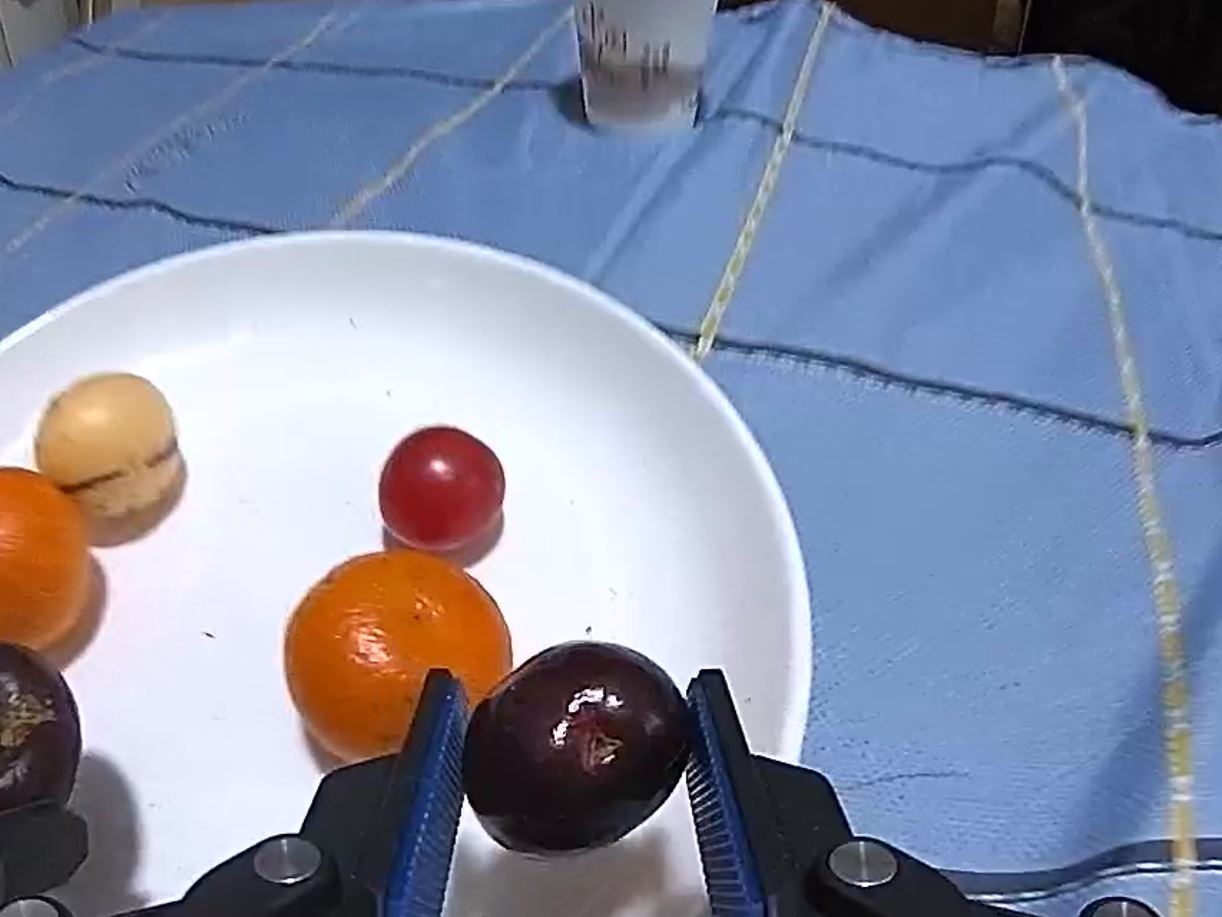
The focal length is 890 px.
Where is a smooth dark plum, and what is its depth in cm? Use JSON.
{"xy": [576, 744], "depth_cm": 10.6}
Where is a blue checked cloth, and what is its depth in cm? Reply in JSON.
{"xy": [1003, 387], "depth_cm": 27.6}
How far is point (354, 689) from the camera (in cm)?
16.1
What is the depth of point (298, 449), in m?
0.244
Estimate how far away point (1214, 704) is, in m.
0.179
